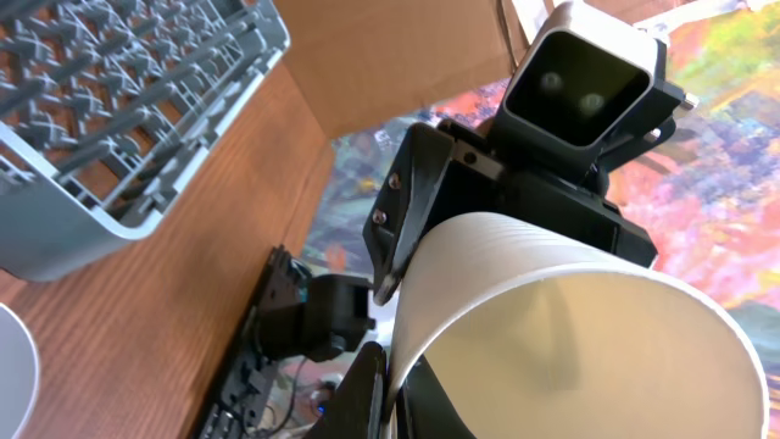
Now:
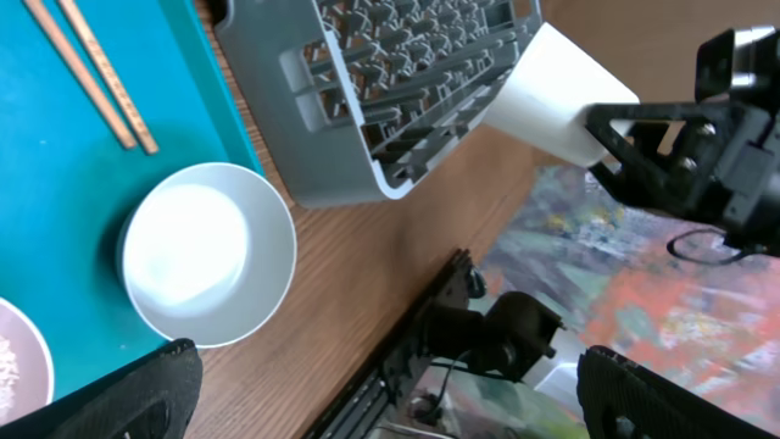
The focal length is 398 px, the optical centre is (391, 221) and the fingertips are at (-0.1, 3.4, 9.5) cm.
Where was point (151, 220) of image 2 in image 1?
out of view
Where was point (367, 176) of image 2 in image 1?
[94, 225]
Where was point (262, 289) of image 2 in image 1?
[5, 411]
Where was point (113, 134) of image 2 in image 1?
out of view
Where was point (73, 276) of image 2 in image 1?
out of view
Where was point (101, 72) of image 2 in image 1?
out of view
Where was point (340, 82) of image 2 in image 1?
[1, 141]
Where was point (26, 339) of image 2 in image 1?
out of view
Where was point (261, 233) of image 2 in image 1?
out of view
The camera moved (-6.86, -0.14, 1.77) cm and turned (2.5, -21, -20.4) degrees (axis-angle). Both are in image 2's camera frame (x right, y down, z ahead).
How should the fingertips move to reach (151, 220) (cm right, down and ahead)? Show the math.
Match in image 1: out of view, so can't triangulate
Estimated depth ≈ 26.2 cm
Right of the camera = (x - centre x) × depth / focal length = (151 - 391) × 26.2 / 398 = -15.8 cm
Down from the camera = (y - centre y) × depth / focal length = (220 - 221) × 26.2 / 398 = -0.1 cm
Offset = (right, down, depth) - fingertips = (-15.8, -0.1, 26.2) - (-0.1, 3.4, 9.5) = (-15.7, -3.5, 16.7) cm
Would the fingertips close on that exact spot? no
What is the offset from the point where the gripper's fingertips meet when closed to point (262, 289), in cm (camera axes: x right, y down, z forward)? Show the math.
Match in image 1: (5, 411)
Lens distortion: small
Without the rotation = (5, 411) rotated by (-2.5, 21, 20.4) degrees = (185, 292)
Shift in x = 185 - 262 = -77 px
Pixels from centre = 185 - 391 = -206 px
Depth = (focal length × move right - pixels from centre × move ahead) / shift = (398 × (-6.86) - (-206) × 1.77) / (-77) = (-2730.28 - (-364.62)) / (-77) = -2365.66 / (-77) = 30.7 cm
Right of the camera = (x - centre x) × depth / focal length = (262 - 391) × 30.7 / 398 = -10.0 cm
Down from the camera = (y - centre y) × depth / focal length = (289 - 221) × 30.7 / 398 = 5.2 cm
Offset = (right, down, depth) - fingertips = (-10.0, 5.2, 30.7) - (-0.1, 3.4, 9.5) = (-9.9, 1.8, 21.2) cm
Would the fingertips close on that exact spot? no
